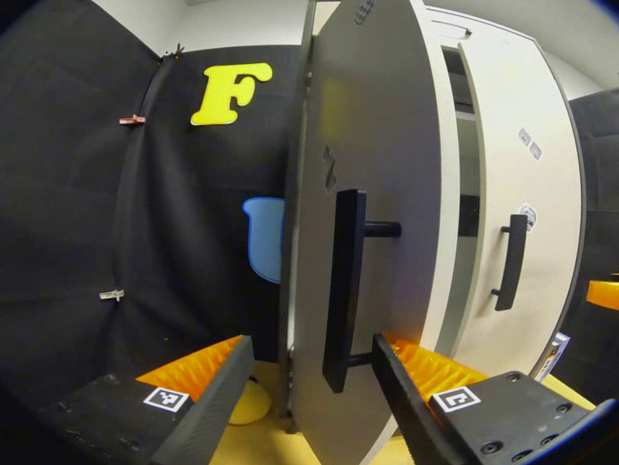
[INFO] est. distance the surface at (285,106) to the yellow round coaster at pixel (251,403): 100.3 centimeters
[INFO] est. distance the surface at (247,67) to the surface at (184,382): 102.6 centimeters
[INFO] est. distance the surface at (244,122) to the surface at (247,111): 5.0 centimeters
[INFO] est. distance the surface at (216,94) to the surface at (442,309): 95.7 centimeters
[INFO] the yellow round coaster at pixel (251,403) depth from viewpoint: 50.4 centimeters
